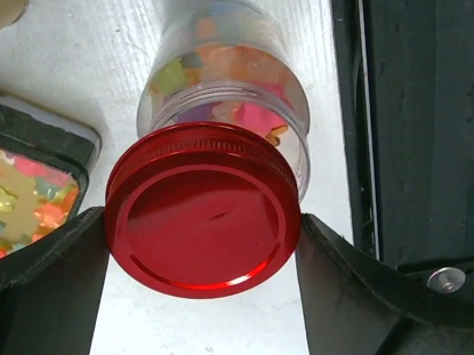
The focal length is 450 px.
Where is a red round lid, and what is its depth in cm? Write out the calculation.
Location: (202, 209)
Opposite edges: (105, 210), (299, 210)
Size in pixels = 299 - 105 = 194 px
Physical size ≈ 5.8 cm
Distance from the camera = focal length · physical size / size in pixels = 450 · 5.8 / 194 = 13.5 cm
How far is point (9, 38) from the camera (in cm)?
26.0
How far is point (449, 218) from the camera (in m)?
0.334
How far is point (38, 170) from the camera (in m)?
0.291
